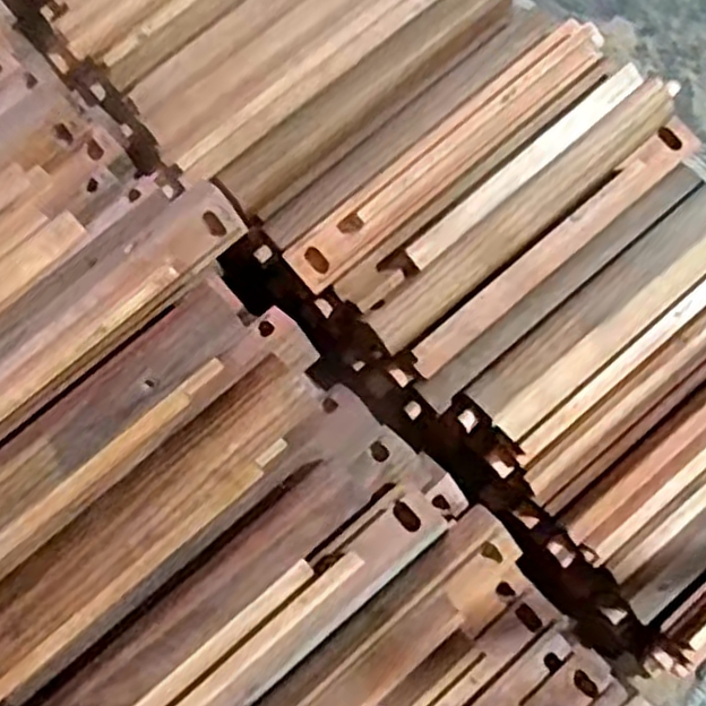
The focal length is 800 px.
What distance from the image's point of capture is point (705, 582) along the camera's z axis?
0.786 m

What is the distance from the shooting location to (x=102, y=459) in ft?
2.125

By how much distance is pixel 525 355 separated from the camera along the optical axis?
77.3 centimetres

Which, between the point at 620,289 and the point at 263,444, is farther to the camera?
the point at 620,289

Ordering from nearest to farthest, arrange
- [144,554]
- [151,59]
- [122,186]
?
[144,554] < [122,186] < [151,59]

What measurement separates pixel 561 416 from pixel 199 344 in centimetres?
35.3

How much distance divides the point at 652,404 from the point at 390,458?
0.278 m

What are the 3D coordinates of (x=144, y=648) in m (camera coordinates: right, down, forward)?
(-0.160, 0.227, 0.605)

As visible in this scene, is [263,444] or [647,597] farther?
[647,597]

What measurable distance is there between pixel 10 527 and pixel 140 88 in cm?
45.7

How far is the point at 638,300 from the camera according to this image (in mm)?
776

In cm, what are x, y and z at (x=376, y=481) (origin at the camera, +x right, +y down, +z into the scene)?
(2.0, 10.9, 67.5)

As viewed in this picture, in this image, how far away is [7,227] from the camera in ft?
2.360

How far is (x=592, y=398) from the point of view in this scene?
773 mm

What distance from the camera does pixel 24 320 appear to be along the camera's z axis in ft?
2.232

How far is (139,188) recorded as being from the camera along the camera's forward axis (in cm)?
72.3

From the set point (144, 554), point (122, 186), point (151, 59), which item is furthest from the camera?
point (151, 59)

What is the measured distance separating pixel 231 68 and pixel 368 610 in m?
0.548

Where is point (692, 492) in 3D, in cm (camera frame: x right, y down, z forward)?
(31.9, 13.1, 75.0)

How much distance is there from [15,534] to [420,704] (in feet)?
1.193

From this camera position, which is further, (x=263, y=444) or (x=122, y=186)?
(x=122, y=186)

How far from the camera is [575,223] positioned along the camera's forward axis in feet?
2.539

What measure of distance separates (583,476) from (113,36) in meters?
0.655
